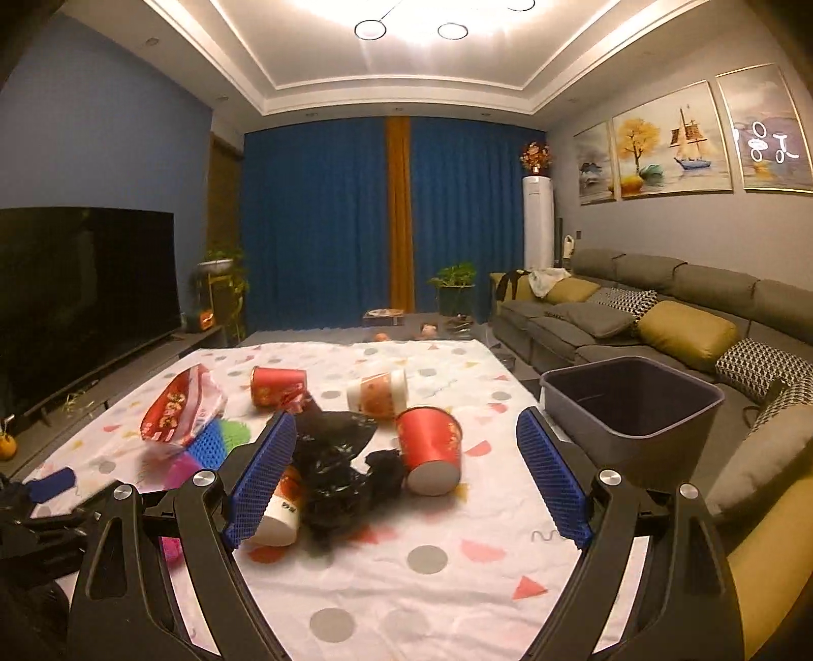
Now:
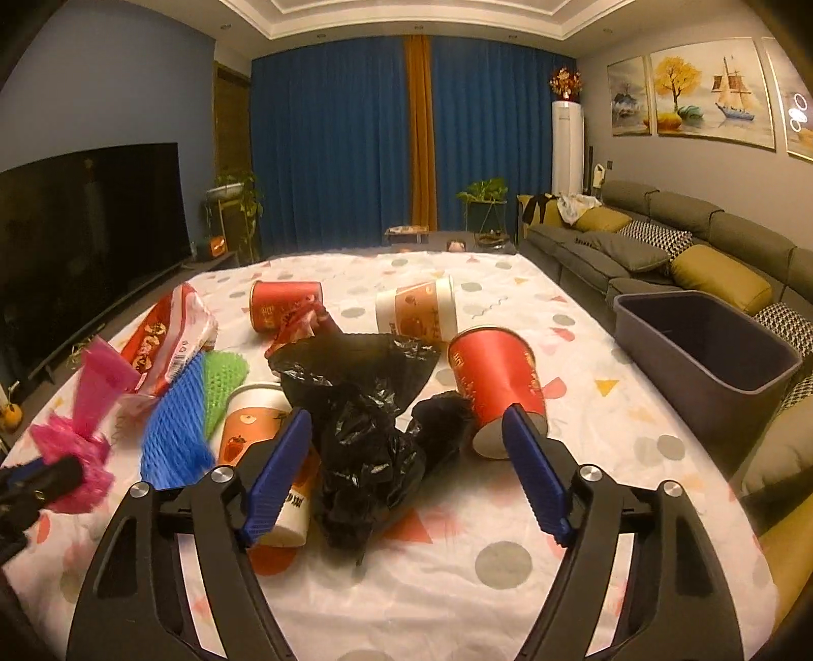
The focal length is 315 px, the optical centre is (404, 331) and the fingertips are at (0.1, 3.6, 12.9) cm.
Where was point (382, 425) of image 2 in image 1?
[344, 463]
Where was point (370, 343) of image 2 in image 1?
[338, 417]
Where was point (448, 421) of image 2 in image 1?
[389, 466]
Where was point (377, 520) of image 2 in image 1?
[342, 524]
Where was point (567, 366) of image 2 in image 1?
[495, 432]
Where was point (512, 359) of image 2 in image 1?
[438, 429]
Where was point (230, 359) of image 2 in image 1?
[238, 426]
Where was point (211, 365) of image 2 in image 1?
[224, 429]
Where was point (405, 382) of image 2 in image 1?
[358, 440]
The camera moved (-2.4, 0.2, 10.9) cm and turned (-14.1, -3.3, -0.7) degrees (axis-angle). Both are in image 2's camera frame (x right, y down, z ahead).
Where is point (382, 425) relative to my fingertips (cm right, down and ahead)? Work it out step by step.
Match in image 1: (344, 463)
Lens distortion: too large to triangulate
Depth by eye ≈ 13.7 cm
Right of the camera = (x - centre x) · depth / focal length = (382 - 404) · 13.7 / 315 = -1.0 cm
Down from the camera = (y - centre y) · depth / focal length = (425 - 331) · 13.7 / 315 = 4.1 cm
Offset = (right, down, depth) - fingertips = (-1.0, 4.1, 13.7) - (0.1, 3.6, 12.9) = (-1.1, 0.5, 0.8) cm
If I closed now, would that point be between the fingertips? maybe
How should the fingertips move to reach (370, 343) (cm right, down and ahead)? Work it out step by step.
Match in image 1: (338, 417)
Lens distortion: too large to triangulate
Depth by eye ≈ 16.3 cm
Right of the camera = (x - centre x) · depth / focal length = (370 - 404) · 16.3 / 315 = -1.8 cm
Down from the camera = (y - centre y) · depth / focal length = (343 - 331) · 16.3 / 315 = 0.6 cm
Offset = (right, down, depth) - fingertips = (-1.8, 0.6, 16.3) - (0.1, 3.6, 12.9) = (-1.9, -3.0, 3.4) cm
If I closed now, would that point be between the fingertips? no
